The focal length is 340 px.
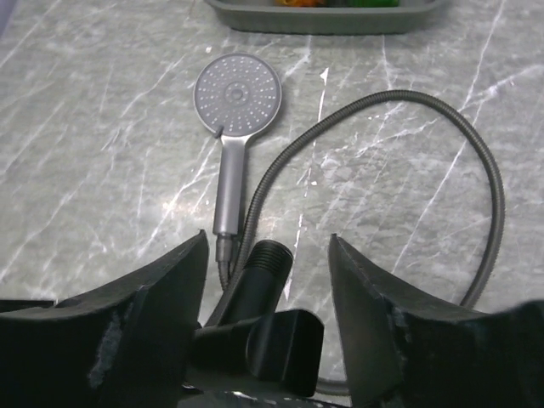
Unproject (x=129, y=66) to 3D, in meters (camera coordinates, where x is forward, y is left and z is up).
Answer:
(0.494, 0.222, 0.202)

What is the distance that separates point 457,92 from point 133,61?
0.472m

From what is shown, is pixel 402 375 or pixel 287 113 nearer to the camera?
pixel 402 375

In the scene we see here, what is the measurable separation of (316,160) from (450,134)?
0.608 ft

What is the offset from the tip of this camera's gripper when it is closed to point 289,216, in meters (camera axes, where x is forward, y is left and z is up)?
(0.283, -0.020, 0.001)

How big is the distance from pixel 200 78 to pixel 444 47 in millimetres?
353

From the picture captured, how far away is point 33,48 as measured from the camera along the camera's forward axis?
50.9 centimetres

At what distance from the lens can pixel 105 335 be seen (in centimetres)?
6.5

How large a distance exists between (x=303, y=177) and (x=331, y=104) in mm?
114

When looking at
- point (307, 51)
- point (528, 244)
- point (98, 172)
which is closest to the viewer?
point (528, 244)

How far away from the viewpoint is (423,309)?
0.071 m

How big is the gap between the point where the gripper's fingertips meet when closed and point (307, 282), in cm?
27.8

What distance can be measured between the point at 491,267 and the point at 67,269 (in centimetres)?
53.3

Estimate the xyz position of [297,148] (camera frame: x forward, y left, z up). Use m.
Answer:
(0.449, -0.026, 0.073)

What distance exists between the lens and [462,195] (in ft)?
1.407

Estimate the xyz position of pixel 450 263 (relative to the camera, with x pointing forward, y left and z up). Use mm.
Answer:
(410, -213, -76)

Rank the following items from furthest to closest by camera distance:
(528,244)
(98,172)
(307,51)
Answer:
(307,51), (98,172), (528,244)

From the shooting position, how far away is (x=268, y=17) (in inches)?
17.66

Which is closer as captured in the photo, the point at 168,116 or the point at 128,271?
the point at 128,271

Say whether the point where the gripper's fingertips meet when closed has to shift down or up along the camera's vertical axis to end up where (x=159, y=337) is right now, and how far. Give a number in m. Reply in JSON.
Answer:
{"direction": "down", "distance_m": 0.020}

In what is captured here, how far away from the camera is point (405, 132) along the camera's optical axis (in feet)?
1.483

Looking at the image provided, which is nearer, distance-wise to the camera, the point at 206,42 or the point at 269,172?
the point at 269,172

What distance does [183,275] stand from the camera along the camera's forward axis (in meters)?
0.115

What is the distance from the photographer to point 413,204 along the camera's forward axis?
42.9cm

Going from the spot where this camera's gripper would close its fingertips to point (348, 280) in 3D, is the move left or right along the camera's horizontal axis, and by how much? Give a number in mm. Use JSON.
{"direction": "right", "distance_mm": 27}

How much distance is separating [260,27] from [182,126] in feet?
0.601

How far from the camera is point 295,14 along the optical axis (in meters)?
0.435
